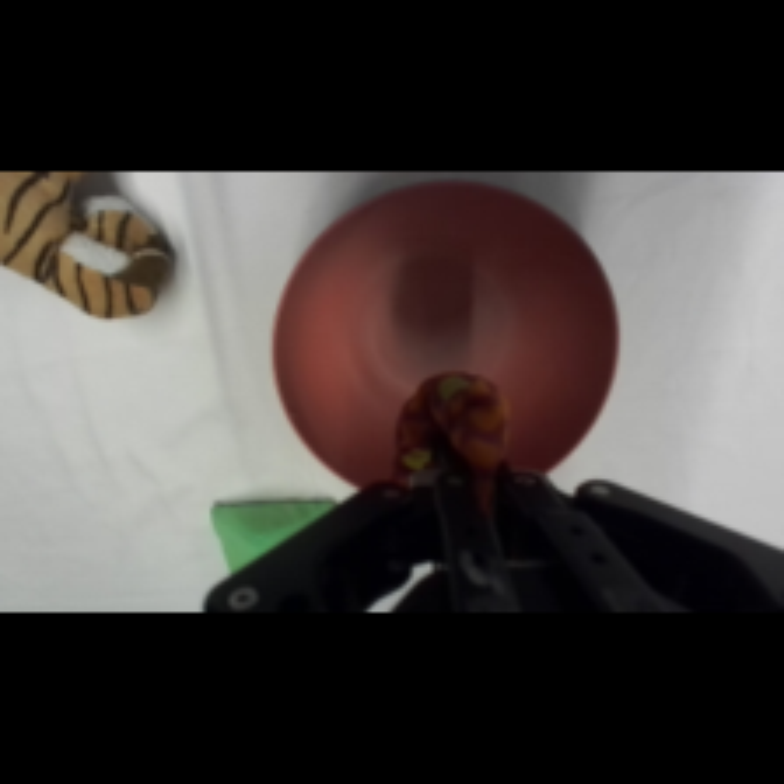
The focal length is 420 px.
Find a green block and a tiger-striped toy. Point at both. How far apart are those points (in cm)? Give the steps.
Green block: pixel (246, 533), depth ≈ 31.7 cm
Tiger-striped toy: pixel (103, 260), depth ≈ 21.7 cm
Offset across the image ≈ 17.7 cm
Depth offset = 31.7 - 21.7 = 10.0 cm
Total distance = √(offset across the image² + depth offset²) = √(17.7² + 10.0²) = 20.3 cm
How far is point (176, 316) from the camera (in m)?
0.274
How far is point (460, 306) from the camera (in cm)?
25.6
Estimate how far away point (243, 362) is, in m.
0.284
